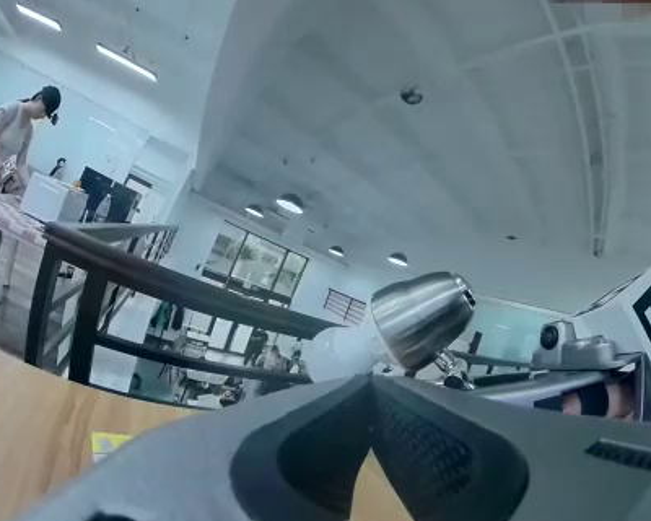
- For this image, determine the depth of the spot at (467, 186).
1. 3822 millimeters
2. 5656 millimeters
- 1.
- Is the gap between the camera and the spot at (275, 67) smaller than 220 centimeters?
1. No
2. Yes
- 1.
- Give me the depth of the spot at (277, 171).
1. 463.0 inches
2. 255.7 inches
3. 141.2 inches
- 2.
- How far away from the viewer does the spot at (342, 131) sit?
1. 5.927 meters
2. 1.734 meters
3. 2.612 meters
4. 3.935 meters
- 4.
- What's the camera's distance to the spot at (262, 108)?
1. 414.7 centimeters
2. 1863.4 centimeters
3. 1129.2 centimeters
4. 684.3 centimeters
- 1.
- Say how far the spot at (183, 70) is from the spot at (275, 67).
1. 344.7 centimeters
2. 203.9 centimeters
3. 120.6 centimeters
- 2.
